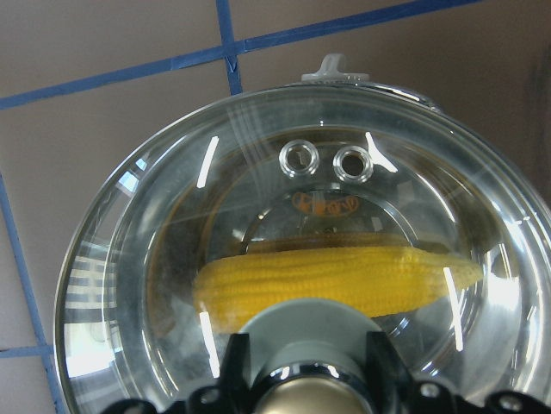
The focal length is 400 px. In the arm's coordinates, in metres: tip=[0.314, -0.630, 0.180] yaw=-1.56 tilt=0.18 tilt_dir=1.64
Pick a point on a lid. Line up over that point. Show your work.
Lid: at (345, 193)
Spot straight below the gripper: (307, 354)
Error right in the image ≈ 0.014 m
Error up in the image ≈ 0.057 m
Image right, in the arm's axes = (cos(yaw), sin(yaw)) = (cos(-1.56), sin(-1.56)) = (0.011, -1.000)
Image up, in the arm's axes = (-sin(yaw), cos(yaw)) = (1.000, 0.011)
Move = error right × image right + error up × image up = 0.014 × (0.011, -1.000) + 0.057 × (1.000, 0.011) = (0.057, -0.013) m
Goal = tip + move = (0.314, -0.630) + (0.057, -0.013) = (0.371, -0.643) m
Distance to move = √(0.057² + (-0.013)²) = 0.058 m
Lined up already (within 0.02 m)? 0.058 ≥ 0.02, so no
